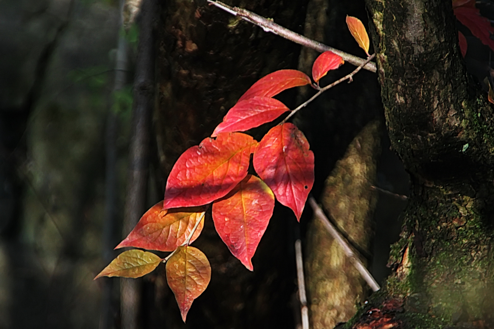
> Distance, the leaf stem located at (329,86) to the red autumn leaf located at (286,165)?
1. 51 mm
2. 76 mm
2
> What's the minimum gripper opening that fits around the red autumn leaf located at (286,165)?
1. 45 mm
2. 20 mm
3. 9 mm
1
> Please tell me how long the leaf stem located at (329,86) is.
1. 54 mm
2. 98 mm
2
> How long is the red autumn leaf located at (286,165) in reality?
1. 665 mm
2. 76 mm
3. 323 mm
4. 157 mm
2
